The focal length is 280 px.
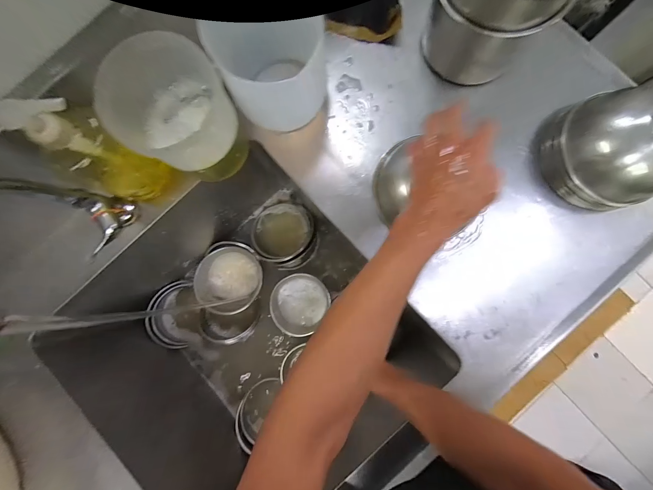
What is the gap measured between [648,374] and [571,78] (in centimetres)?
150.5

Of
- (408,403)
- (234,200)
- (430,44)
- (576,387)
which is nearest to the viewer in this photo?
(408,403)

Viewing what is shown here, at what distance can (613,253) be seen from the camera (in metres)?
0.436

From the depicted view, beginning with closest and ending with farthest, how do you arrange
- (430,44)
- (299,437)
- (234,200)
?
(299,437), (430,44), (234,200)

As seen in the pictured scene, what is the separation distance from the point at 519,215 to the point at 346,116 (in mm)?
329

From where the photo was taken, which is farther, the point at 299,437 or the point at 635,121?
the point at 635,121

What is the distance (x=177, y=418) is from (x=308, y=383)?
592 millimetres

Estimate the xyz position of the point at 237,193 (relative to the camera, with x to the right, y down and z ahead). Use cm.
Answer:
(-23.6, -13.6, 73.7)

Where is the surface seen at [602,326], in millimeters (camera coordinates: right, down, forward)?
(1229, 364, 1240)

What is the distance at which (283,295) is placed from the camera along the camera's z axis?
0.747 metres

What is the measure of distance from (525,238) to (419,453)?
1.233 feet

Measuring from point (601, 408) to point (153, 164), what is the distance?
184.3 cm

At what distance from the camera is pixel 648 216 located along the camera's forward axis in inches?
16.94

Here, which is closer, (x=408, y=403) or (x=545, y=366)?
(x=408, y=403)

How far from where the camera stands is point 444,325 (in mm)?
445

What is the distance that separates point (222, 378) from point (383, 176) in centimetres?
66.7

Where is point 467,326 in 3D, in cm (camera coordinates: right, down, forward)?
(22.5, 13.0, 44.2)

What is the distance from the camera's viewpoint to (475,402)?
0.408 m

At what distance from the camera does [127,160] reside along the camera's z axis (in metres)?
0.402

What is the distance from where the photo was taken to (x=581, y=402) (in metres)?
1.200

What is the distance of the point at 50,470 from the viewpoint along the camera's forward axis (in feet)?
1.569

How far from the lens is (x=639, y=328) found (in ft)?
4.024

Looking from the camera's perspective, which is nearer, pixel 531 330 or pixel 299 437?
pixel 299 437
